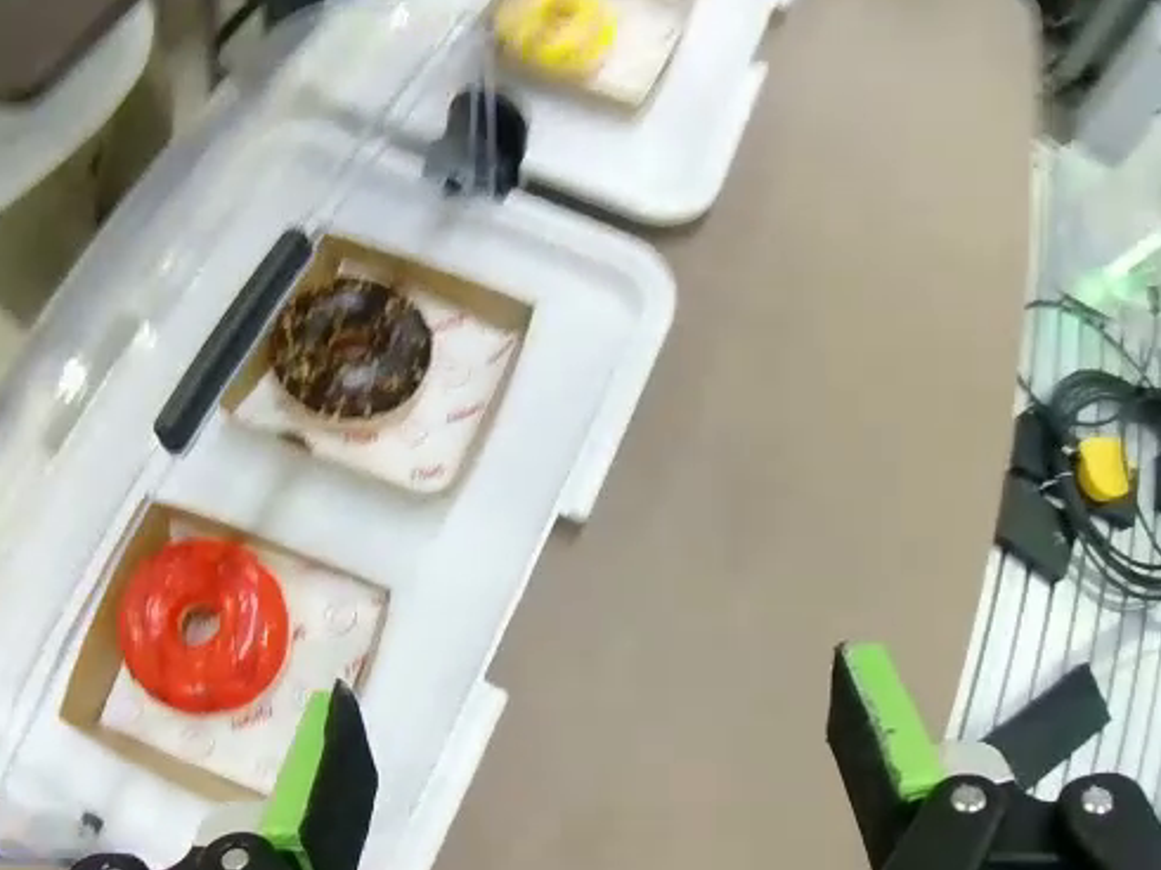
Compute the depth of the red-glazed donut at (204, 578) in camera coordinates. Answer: 0.411 metres
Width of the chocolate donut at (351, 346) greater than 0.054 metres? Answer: yes
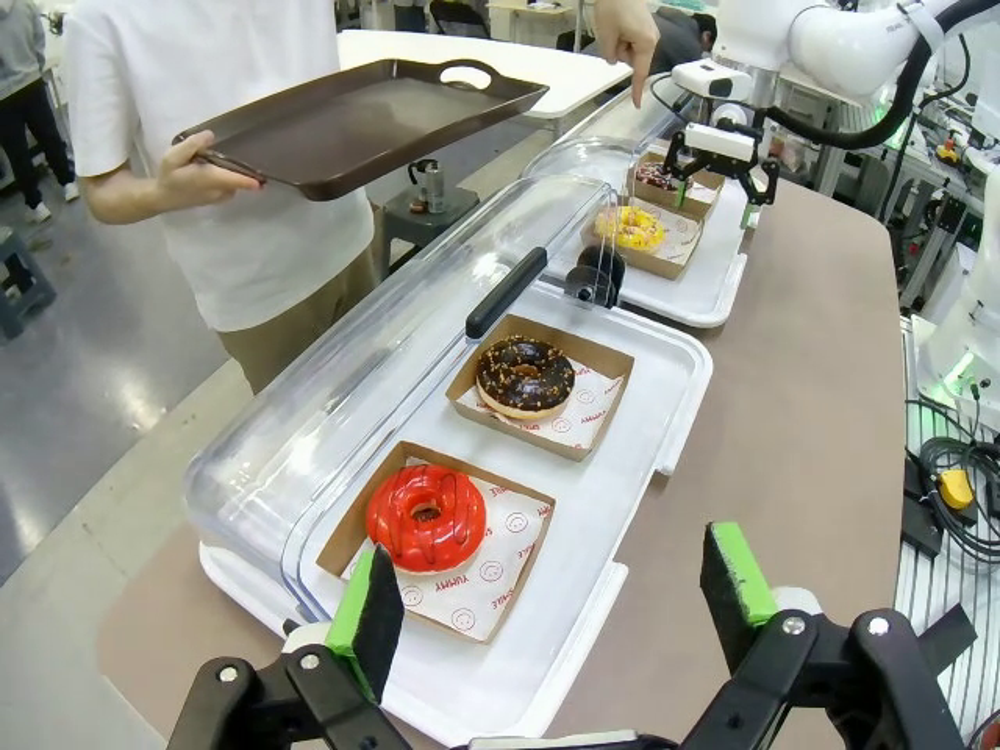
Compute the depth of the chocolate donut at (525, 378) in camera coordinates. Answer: 0.520 metres
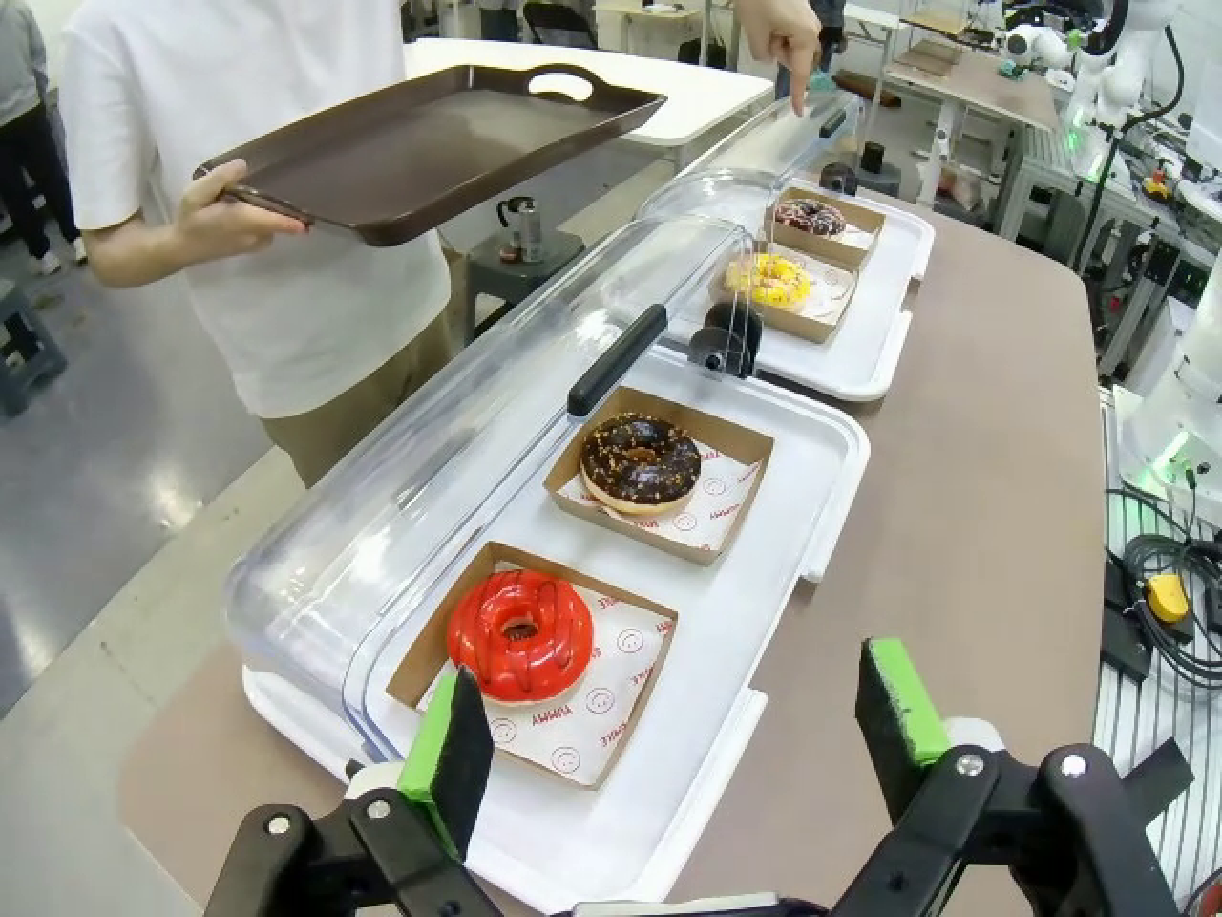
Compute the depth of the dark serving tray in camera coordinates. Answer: 0.534 metres
